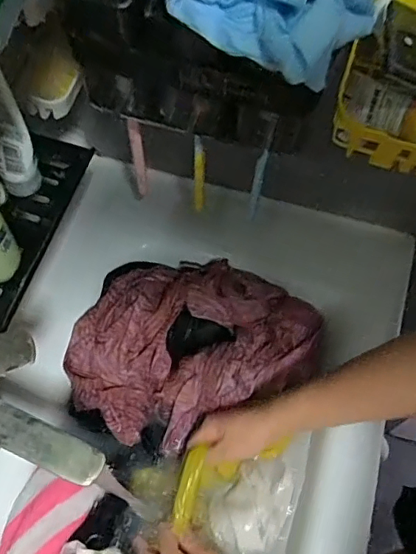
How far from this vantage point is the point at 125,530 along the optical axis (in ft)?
1.757

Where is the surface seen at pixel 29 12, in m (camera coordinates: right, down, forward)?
(-0.143, -0.206, 0.445)

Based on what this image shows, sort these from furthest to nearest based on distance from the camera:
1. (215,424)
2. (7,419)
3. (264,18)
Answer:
(215,424), (7,419), (264,18)

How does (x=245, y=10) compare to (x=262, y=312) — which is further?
(x=262, y=312)

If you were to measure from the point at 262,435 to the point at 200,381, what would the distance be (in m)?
0.111

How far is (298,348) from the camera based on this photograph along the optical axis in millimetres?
618

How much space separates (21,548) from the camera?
0.492 m

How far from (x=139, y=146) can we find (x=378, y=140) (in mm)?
261

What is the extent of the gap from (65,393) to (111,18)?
1.289 ft

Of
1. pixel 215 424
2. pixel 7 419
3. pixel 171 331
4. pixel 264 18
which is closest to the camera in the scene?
pixel 264 18

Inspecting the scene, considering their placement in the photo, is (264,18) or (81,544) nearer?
(264,18)

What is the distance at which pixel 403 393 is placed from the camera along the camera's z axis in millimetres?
446

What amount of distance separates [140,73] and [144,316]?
0.256m

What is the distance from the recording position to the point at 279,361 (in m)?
0.608

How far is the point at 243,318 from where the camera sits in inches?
25.06

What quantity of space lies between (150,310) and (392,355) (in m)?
0.281

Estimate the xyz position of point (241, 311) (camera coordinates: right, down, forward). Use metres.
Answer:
(0.042, 0.049, 0.635)

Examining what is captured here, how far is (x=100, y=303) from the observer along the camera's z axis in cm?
62.5

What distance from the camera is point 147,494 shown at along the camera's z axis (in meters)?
0.556

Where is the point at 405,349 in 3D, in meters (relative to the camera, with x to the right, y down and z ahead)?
(0.174, 0.067, 0.440)

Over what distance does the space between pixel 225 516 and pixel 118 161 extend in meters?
0.498

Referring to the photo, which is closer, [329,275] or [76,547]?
[76,547]

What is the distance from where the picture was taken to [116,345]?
23.16 inches
